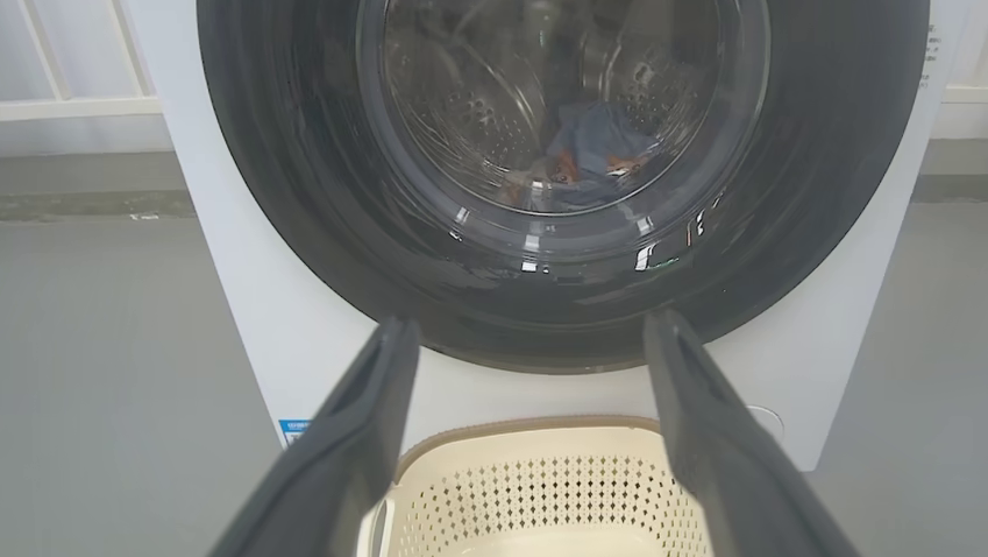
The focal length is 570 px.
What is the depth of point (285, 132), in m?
0.401
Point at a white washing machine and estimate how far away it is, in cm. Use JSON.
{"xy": [545, 49], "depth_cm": 43.1}
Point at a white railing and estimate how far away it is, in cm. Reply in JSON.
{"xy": [22, 110], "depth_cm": 103.2}
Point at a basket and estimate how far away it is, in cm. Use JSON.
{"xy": [534, 556], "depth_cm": 56.9}
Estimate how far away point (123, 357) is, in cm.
79.7
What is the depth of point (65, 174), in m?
1.083
